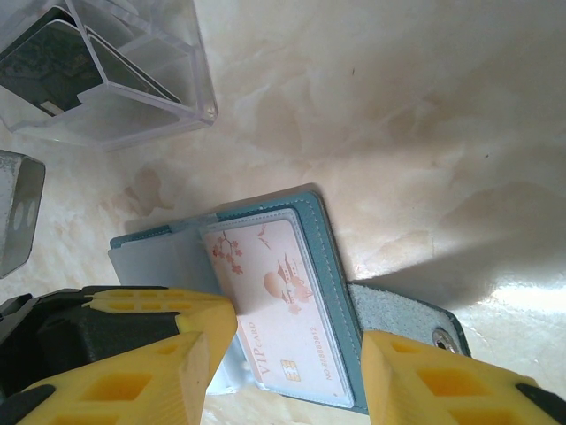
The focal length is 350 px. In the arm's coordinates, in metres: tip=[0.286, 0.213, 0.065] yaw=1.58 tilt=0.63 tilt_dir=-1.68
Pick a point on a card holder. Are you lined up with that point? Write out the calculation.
Card holder: at (325, 243)
Where the gripper would land if lowered straight down: (367, 264)
Gap right in the image ≈ -0.016 m
Gap up in the image ≈ 0.007 m
Image right, in the arm's axes = (cos(yaw), sin(yaw)) = (cos(1.58), sin(1.58)) = (-0.009, 1.000)
Image up, in the arm's axes = (-sin(yaw), cos(yaw)) = (-1.000, -0.009)
Move = gap right * image right + gap up * image up = -0.016 * (-0.009, 1.000) + 0.007 * (-1.000, -0.009) = (-0.007, -0.016) m
New position = tip + move = (0.286, 0.213) + (-0.007, -0.016) = (0.279, 0.197) m
Length of the move = sqrt((-0.007)^2 + (-0.016)^2) = 0.017 m
Lined up (within 0.02 m)? 0.017 < 0.02, so yes
